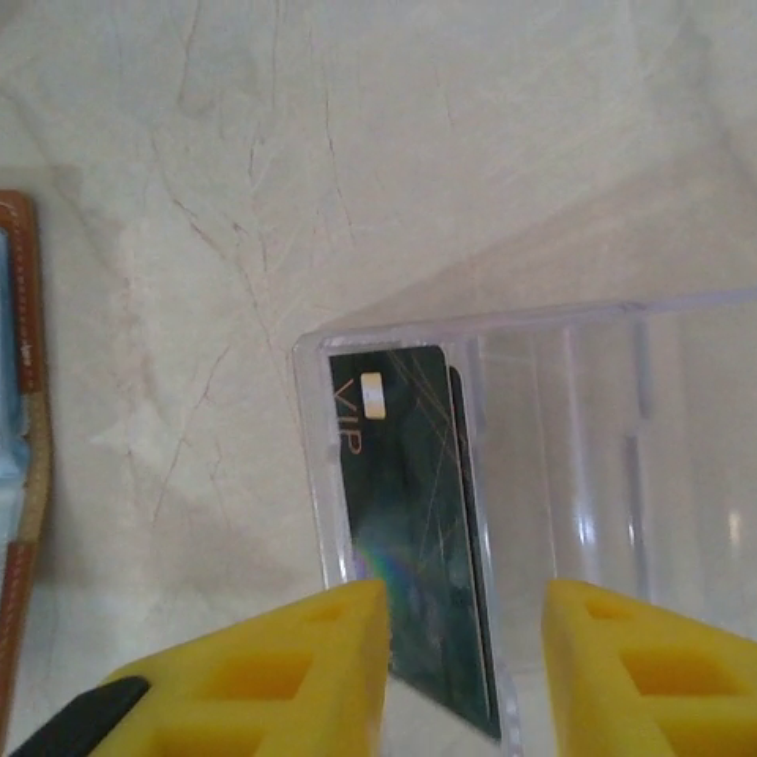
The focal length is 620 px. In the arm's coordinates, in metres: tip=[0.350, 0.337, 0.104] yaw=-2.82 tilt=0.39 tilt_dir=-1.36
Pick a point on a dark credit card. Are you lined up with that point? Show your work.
Dark credit card: pixel (404, 445)
Where the gripper would land: (454, 529)
Error right in the picture ≈ -0.011 m
Error up in the picture ≈ 0.016 m
Picture right, in the arm's axes = (cos(yaw), sin(yaw)) = (cos(-2.82), sin(-2.82)) = (-0.949, -0.316)
Picture up, in the arm's axes = (-sin(yaw), cos(yaw)) = (0.316, -0.949)
Move = error right × picture right + error up × picture up = -0.011 × (-0.949, -0.316) + 0.016 × (0.316, -0.949) = (0.015, -0.012) m
Goal = tip + move = (0.350, 0.337) + (0.015, -0.012) = (0.365, 0.325) m
Distance to move = √(0.015² + (-0.012)²) = 0.019 m
Lined up (within 0.02 m)? 0.019 < 0.02, so yes
